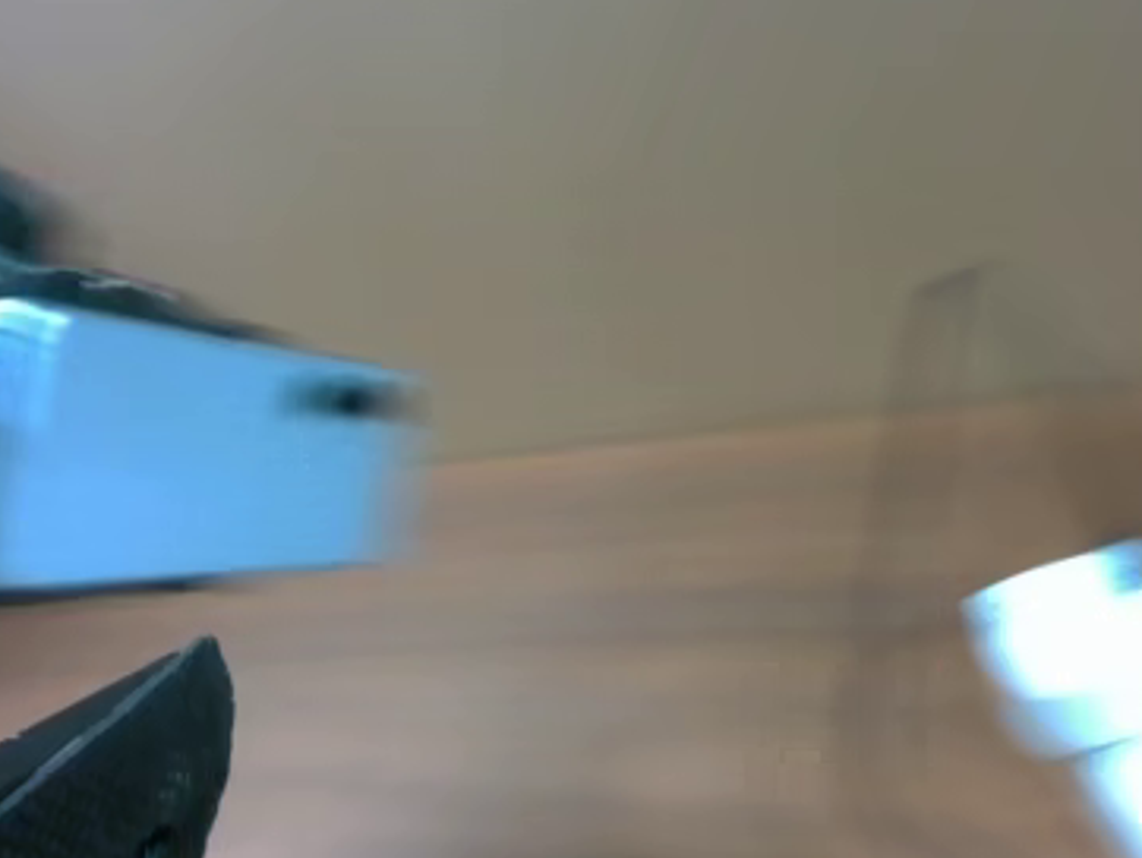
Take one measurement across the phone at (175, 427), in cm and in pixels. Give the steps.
Real size ~ 6.8 cm
Opposite edges: (148, 580), (192, 332)
Size in pixels = sqrt((192 - 148)**2 + (580 - 332)**2) = 252 px
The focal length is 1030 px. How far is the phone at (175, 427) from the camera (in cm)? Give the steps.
Distance from the camera = focal length * real size / size in pixels = 1030 * 6.8 / 252 = 27.8 cm
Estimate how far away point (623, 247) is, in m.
0.693
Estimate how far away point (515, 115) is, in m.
0.678
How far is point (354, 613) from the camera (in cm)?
62.8
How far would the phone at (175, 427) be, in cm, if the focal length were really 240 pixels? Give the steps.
Distance from the camera = focal length * real size / size in pixels = 240 * 6.8 / 252 = 6.5 cm
